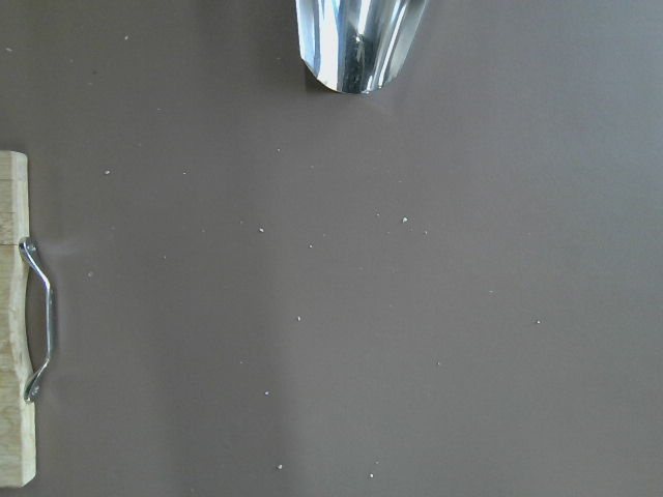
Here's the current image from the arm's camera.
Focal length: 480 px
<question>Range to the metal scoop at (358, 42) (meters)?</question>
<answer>0.316 m from the camera.</answer>
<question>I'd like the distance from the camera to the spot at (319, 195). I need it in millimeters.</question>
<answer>About 342 mm from the camera.</answer>
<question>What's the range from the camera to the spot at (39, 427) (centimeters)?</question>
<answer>It's 35.3 cm away.</answer>
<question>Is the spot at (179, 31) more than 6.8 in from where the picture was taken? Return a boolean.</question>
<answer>true</answer>
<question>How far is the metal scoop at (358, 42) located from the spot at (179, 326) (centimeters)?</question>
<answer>23.4 cm</answer>
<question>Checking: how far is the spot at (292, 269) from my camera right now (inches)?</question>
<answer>13.6 in or so.</answer>
